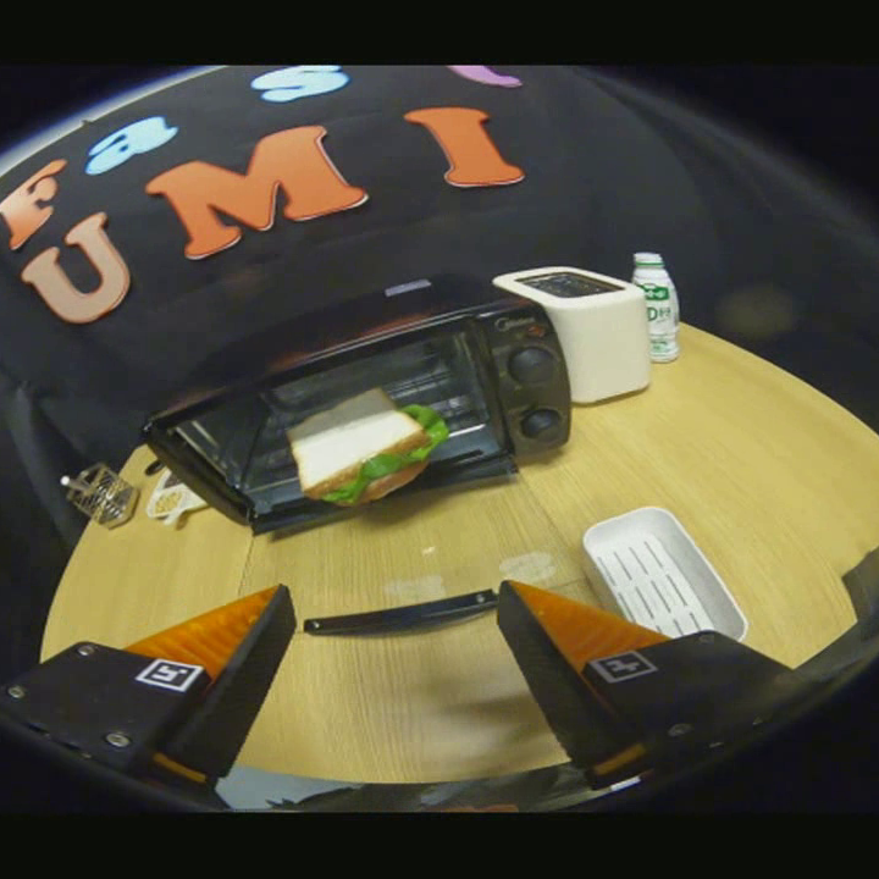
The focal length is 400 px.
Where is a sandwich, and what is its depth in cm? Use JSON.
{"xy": [363, 443], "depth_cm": 31.3}
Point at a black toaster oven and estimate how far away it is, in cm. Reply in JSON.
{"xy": [504, 401], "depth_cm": 32.2}
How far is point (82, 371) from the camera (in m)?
0.758
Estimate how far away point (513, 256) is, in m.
0.651
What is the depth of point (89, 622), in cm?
40.3
